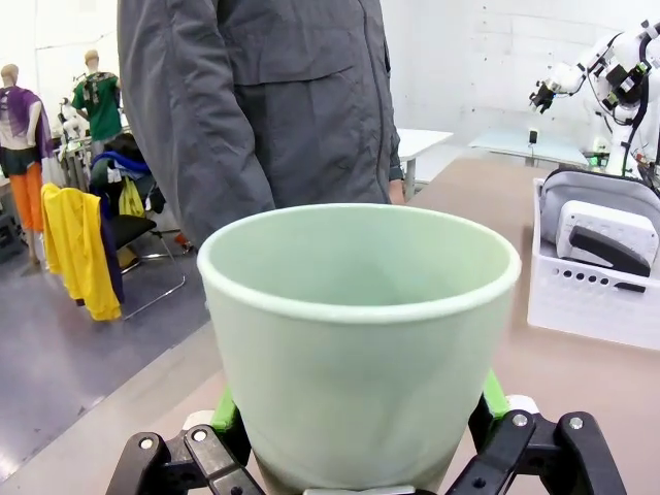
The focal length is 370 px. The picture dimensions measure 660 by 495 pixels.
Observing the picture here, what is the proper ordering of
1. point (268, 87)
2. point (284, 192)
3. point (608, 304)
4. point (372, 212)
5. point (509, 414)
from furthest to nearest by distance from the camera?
point (284, 192) → point (268, 87) → point (608, 304) → point (372, 212) → point (509, 414)

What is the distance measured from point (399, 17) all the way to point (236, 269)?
3693 mm

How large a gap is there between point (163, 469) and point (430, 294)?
100 millimetres

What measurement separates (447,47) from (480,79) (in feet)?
1.384

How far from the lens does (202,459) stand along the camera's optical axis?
0.271 feet

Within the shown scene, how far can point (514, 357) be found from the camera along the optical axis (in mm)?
279

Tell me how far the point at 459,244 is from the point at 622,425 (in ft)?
0.765

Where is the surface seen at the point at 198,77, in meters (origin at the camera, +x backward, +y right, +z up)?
(-0.344, -0.139, 0.183)

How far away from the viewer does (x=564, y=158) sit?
1526 mm

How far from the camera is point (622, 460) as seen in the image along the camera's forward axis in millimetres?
167

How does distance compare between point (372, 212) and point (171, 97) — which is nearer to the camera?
point (372, 212)

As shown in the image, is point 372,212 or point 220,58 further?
point 220,58

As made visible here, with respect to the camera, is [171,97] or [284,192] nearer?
[171,97]

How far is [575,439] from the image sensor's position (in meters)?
0.076

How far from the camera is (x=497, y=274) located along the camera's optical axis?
0.302 ft

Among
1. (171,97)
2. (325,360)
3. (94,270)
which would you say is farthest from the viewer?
(94,270)

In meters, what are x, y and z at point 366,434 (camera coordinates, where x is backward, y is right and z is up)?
(-0.075, 0.008, -0.039)

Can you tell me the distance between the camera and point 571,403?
0.223m

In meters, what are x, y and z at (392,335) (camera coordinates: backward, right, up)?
(-0.063, 0.011, -0.014)

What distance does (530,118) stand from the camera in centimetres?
289.9

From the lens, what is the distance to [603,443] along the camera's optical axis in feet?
0.233

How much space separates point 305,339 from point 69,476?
1441 millimetres

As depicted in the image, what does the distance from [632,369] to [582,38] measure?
344.0 cm
